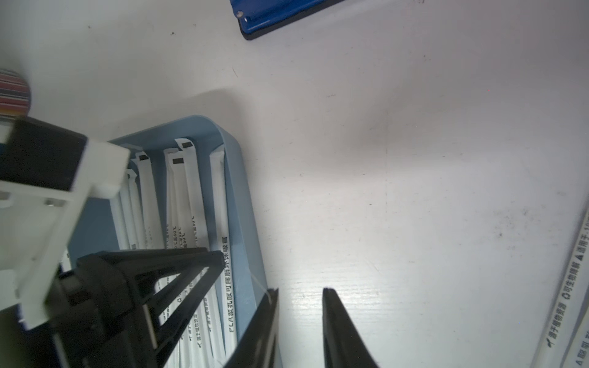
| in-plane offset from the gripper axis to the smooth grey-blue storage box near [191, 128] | 101 millimetres to the left, then 43 millimetres up |
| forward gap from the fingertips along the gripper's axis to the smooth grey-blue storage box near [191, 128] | 137 millimetres |
